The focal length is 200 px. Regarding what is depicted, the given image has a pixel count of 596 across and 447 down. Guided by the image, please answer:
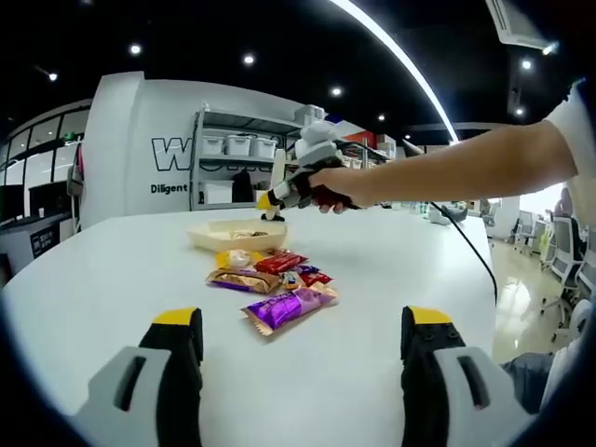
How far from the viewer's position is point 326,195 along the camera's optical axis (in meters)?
0.325

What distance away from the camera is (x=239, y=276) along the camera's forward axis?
0.211 m

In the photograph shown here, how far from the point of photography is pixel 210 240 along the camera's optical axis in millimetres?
305

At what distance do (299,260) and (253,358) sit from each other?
0.189m

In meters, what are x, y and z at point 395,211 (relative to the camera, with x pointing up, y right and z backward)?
(0.075, 0.631, -1.224)

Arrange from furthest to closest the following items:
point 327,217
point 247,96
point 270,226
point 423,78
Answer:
1. point 247,96
2. point 423,78
3. point 327,217
4. point 270,226

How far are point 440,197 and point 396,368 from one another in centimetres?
22.4

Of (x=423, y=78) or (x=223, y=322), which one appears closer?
(x=223, y=322)

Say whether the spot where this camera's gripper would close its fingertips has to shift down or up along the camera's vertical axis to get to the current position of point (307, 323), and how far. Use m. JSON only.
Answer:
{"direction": "down", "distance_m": 0.036}

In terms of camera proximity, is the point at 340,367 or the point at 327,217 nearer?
the point at 340,367

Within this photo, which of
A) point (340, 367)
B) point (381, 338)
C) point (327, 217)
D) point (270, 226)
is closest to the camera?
point (340, 367)

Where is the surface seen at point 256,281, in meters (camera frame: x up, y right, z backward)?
(-0.064, -0.049, -0.204)

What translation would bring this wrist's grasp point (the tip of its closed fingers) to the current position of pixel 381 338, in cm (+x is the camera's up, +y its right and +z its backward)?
(-4.2, 6.6, -0.5)

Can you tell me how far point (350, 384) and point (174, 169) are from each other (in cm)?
278.0

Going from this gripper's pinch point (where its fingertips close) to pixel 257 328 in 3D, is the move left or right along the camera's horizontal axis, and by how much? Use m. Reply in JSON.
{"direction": "left", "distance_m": 0.032}

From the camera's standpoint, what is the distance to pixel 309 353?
118 mm

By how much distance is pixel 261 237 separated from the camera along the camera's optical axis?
31.7cm

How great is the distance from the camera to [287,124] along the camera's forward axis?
252.1cm

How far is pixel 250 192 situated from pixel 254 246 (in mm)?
2477

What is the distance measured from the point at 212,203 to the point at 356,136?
11.518 ft

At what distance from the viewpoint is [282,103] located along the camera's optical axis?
9.824 ft

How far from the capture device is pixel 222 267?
24.1 cm

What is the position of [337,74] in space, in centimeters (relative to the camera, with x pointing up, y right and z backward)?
(252.0, 60.9, -261.8)

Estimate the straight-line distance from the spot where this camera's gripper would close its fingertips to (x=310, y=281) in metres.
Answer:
0.092

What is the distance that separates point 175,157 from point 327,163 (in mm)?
2600

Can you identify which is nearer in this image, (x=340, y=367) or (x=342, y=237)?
(x=340, y=367)

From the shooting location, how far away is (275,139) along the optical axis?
3.021m
